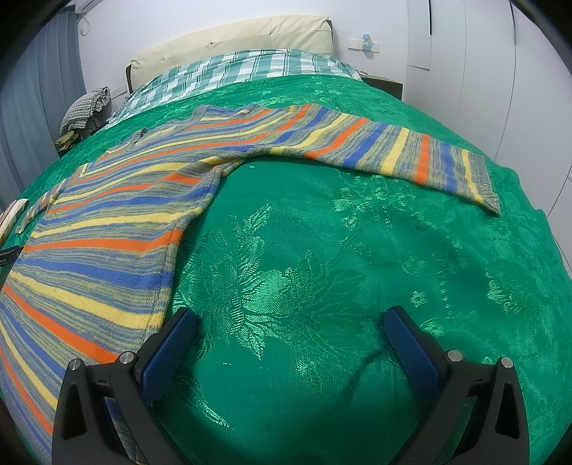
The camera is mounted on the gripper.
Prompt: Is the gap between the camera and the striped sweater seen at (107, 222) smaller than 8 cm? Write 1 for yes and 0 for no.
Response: 0

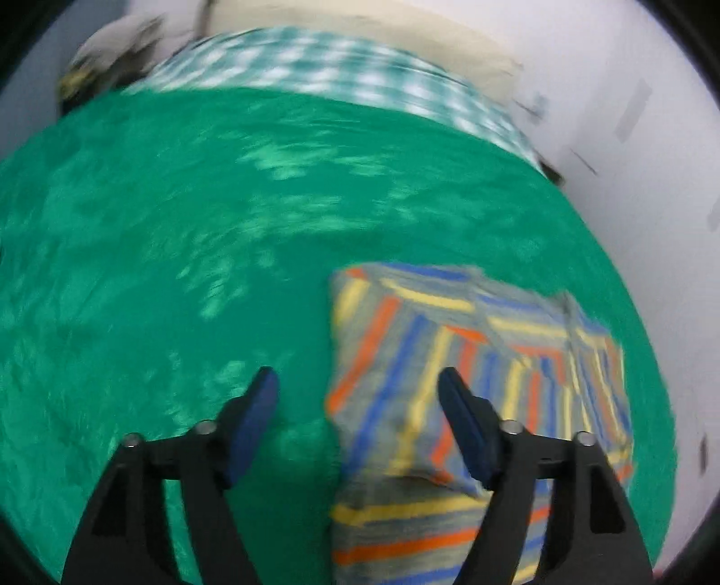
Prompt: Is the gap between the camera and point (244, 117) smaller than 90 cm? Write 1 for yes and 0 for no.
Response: 1

